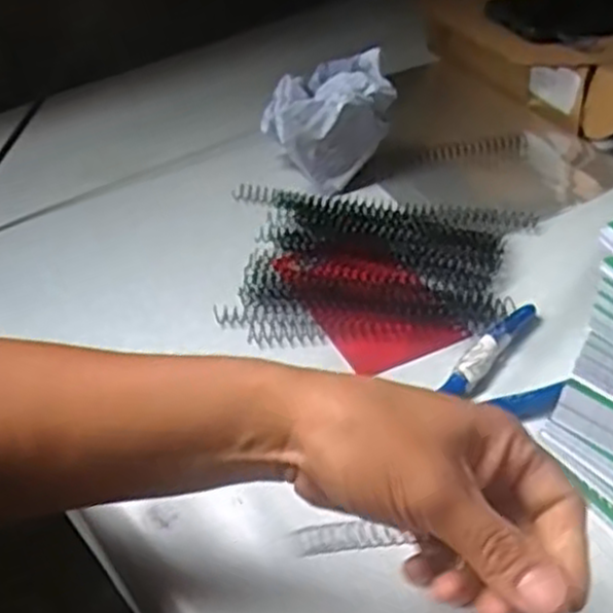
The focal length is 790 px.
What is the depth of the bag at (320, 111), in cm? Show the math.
Endpoints: (380, 51), (281, 153)
True span ≈ 11.1 cm
Span in pixels = √((380 − 281)² + (153 − 51)²) = 142 px
Distance = focal length × true span ÷ span in pixels = 790 × 11.1 ÷ 142 = 61.8 cm
